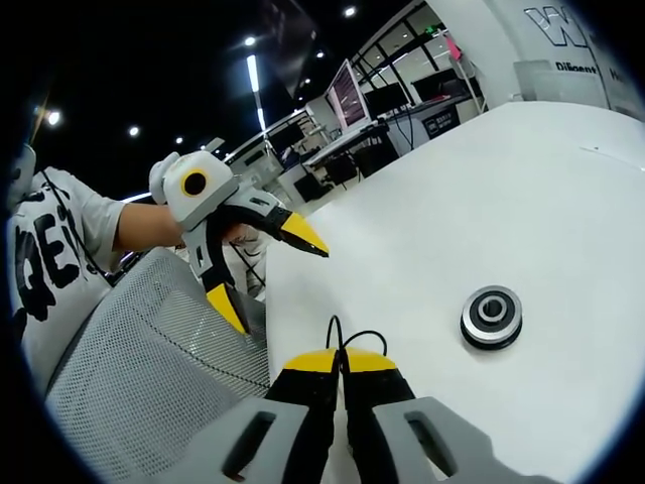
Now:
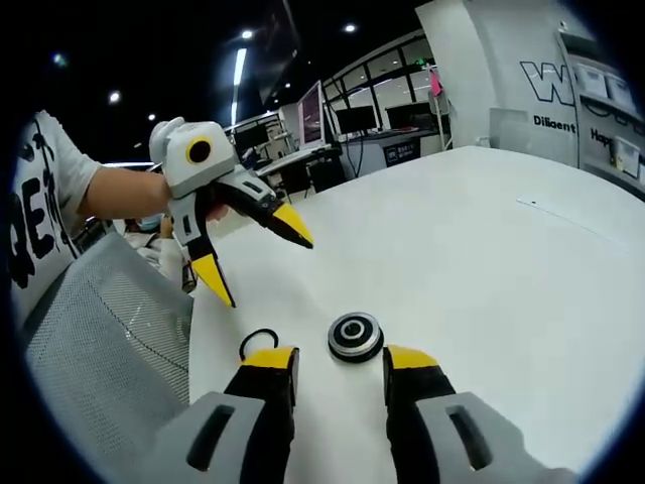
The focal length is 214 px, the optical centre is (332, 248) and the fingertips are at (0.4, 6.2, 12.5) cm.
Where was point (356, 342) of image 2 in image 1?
[497, 324]
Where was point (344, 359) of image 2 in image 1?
[479, 347]
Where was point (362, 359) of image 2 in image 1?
[500, 345]
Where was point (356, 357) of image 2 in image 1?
[497, 343]
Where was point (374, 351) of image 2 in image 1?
[515, 334]
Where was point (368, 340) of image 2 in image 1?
[511, 321]
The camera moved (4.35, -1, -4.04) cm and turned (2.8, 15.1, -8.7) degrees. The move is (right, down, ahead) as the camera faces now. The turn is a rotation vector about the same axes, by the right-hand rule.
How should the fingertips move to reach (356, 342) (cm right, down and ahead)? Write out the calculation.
Match in image 1: (497, 324)
Lens distortion: too large to triangulate
Depth ≈ 15.1 cm
Right of the camera ≈ 1.8 cm
Down from the camera ≈ 7.2 cm
From the fingertips = (right, down, depth) - fingertips = (1.8, 7.2, 15.1) - (0.4, 6.2, 12.5) = (1.4, 1.0, 2.6) cm
If I closed now, would that point be between the fingertips? no
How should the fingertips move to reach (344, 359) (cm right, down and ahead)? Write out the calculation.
Match in image 1: (479, 347)
Lens distortion: too large to triangulate
Depth ≈ 15.1 cm
Right of the camera ≈ 0.9 cm
Down from the camera ≈ 8.7 cm
From the fingertips = (right, down, depth) - fingertips = (0.9, 8.7, 15.1) - (0.4, 6.2, 12.5) = (0.5, 2.5, 2.6) cm
If I closed now, would that point be between the fingertips? no
